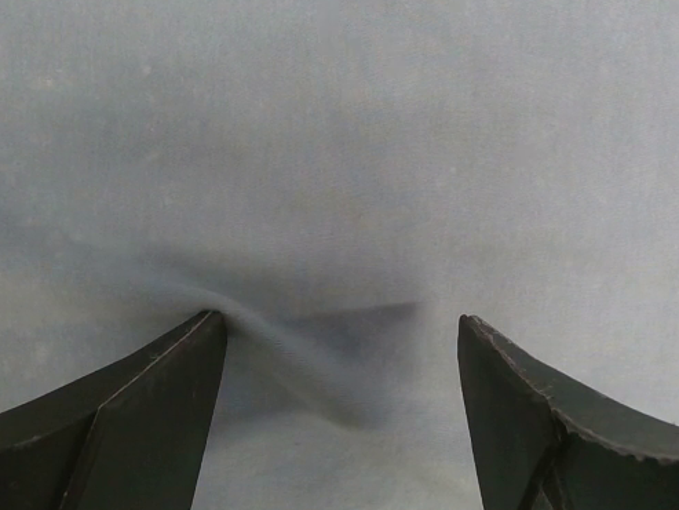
**Okay, how far behind point <94, 236> does point <358, 320> sit?**
2.3 cm

**Okay, how far behind point <95, 21> does point <573, 199> sit?**
4.2 cm

**Okay, how far behind point <13, 338> does point <659, 137> sit?**
3.3 cm

